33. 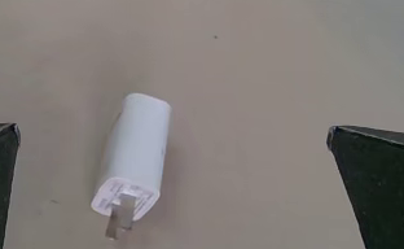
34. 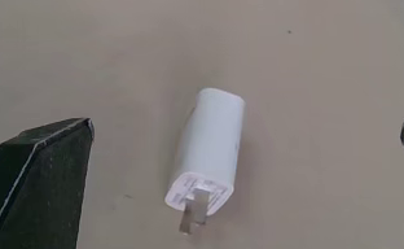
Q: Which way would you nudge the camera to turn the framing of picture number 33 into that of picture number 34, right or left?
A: Left.
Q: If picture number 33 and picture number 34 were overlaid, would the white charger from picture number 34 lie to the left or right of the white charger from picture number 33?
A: Right.
